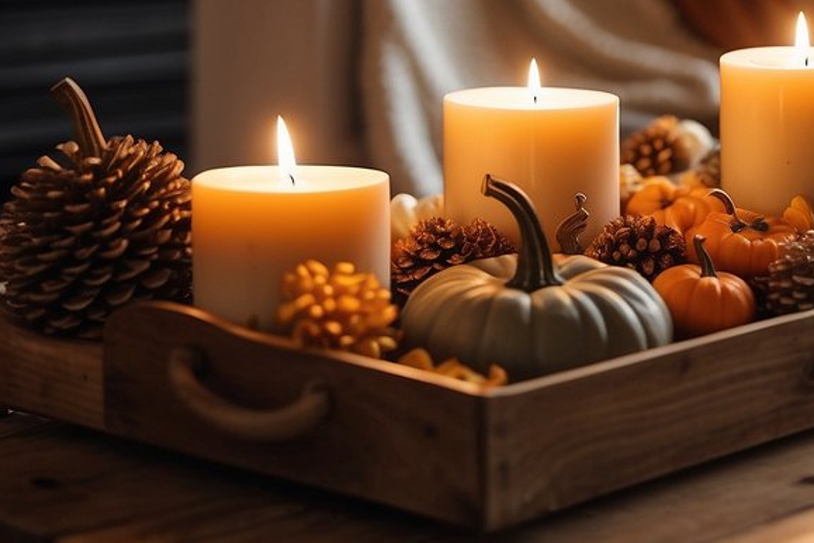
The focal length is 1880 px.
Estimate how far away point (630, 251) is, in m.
1.198
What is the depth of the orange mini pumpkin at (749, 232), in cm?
119.9
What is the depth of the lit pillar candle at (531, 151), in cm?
126.2
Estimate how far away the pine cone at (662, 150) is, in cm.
158.6
